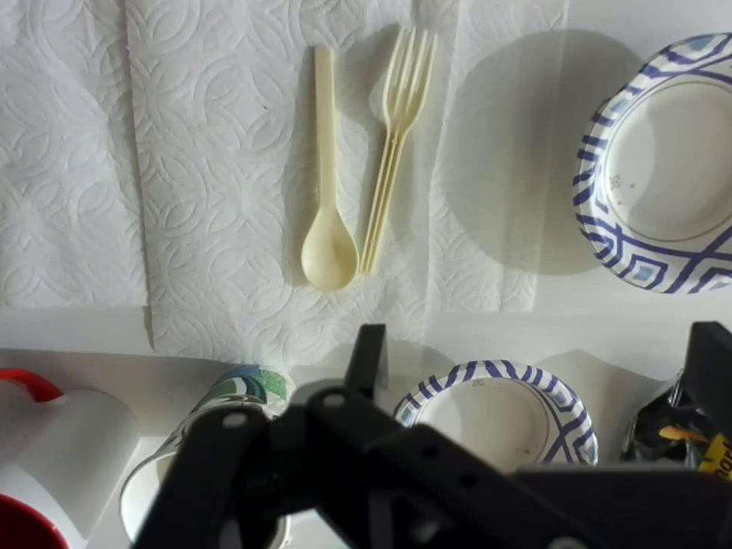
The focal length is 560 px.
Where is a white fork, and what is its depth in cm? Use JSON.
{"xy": [411, 62], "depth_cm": 32.1}
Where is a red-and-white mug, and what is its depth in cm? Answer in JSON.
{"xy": [24, 496], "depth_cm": 29.3}
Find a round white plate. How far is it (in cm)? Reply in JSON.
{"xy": [699, 181], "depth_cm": 35.7}
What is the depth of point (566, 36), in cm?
32.3
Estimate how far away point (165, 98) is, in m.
0.32
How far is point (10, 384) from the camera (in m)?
0.36
